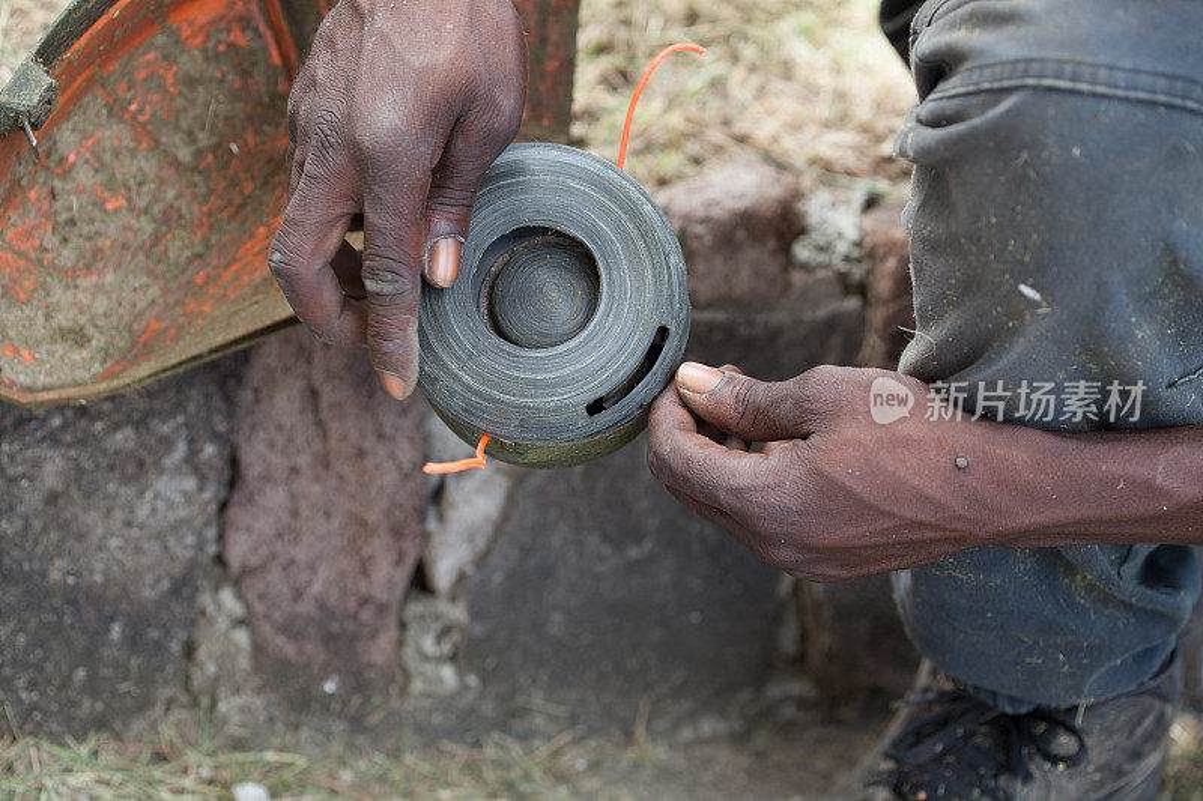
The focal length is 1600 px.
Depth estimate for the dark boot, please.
around 71.1 centimetres

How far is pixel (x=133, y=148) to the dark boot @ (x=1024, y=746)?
around 46.5 centimetres

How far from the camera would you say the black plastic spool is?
around 61.4 centimetres

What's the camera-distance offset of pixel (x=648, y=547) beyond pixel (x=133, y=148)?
around 20.2 centimetres

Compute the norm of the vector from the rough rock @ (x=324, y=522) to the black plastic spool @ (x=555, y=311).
around 24.7 centimetres

